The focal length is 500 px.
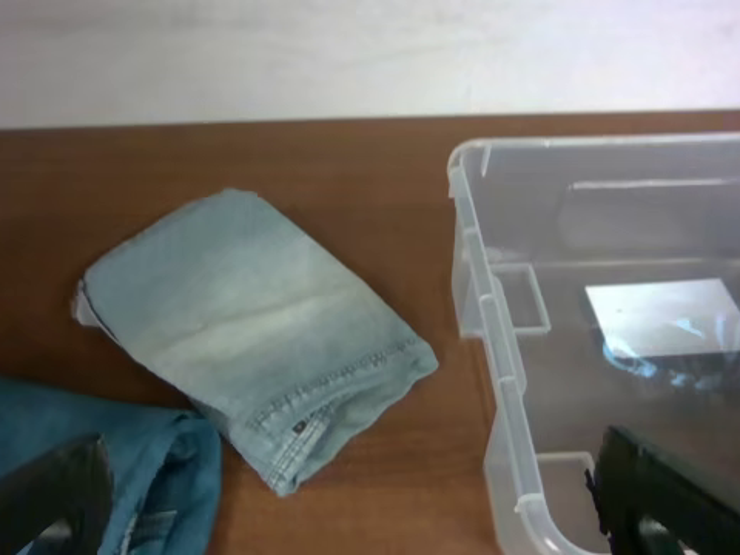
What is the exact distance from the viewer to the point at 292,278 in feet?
1.383

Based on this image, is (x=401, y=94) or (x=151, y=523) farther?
(x=401, y=94)

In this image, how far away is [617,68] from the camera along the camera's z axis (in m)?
0.580

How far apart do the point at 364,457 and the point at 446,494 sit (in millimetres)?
62

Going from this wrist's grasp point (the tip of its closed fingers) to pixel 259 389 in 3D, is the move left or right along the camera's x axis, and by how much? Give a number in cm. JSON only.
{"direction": "left", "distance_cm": 7.0}

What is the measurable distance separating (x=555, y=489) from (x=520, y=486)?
0.148 metres

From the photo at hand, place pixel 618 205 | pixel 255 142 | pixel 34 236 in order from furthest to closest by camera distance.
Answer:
1. pixel 255 142
2. pixel 34 236
3. pixel 618 205

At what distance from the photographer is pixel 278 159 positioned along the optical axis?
56.5 cm

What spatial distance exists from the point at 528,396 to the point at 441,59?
38.1 cm

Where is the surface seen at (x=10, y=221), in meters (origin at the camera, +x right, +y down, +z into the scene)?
(-0.374, -0.058, 0.506)

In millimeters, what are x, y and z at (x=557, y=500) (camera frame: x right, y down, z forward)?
(128, 153, 344)

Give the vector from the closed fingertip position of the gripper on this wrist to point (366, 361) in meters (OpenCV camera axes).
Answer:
(0.000, 0.026, 0.265)

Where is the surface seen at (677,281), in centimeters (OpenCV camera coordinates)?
(27.6, 0.3, 45.4)

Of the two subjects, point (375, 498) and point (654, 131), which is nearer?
point (375, 498)

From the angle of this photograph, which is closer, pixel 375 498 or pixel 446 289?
pixel 375 498

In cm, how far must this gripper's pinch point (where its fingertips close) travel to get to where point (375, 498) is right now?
27.8

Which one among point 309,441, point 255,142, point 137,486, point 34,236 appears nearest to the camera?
point 137,486

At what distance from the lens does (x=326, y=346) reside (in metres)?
0.368

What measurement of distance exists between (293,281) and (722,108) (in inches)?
22.88

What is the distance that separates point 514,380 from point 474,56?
1.418ft

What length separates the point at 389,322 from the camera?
395 mm

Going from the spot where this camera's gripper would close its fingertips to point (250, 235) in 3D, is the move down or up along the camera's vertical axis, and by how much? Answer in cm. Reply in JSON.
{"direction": "up", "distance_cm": 7.1}

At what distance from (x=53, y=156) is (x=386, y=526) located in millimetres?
542

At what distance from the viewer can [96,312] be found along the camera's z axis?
1.232ft

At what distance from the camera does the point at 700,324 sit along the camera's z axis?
16.83 inches

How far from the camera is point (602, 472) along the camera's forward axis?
95 mm

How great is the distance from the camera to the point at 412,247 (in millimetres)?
485
